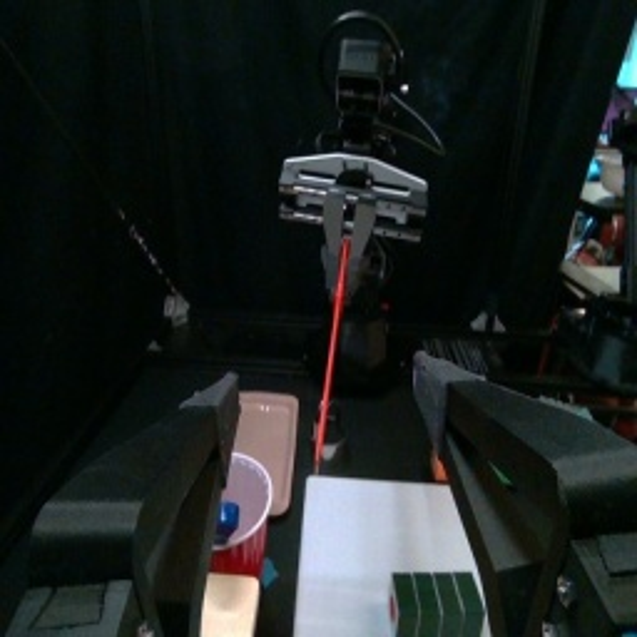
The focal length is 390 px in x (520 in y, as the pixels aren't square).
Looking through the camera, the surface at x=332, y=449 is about 0.583 m away.
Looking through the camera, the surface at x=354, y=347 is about 0.707 m away.
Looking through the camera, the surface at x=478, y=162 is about 0.825 m away.
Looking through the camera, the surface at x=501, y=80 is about 0.784 m away.
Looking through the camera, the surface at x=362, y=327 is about 0.697 m away.
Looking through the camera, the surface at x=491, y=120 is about 0.804 m away.
